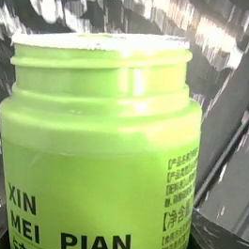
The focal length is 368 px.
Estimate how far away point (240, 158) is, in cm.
35.6
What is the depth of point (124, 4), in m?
0.344
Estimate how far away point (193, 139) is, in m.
0.085
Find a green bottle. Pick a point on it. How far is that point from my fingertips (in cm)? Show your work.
Where the fingertips would meet: pixel (98, 197), depth ~ 14.9 cm
Green bottle: pixel (98, 165), depth ~ 7.5 cm
Forward = object depth - fingertip depth = 7.5 - 14.9 = -7.4 cm
Right of the fingertips ~ 0.1 cm
Down from the fingertips ~ -1.6 cm
Distance = sqrt(forward**2 + right**2 + down**2) = sqrt((-7.4)**2 + 0.1**2 + (-1.6)**2) = 7.6 cm
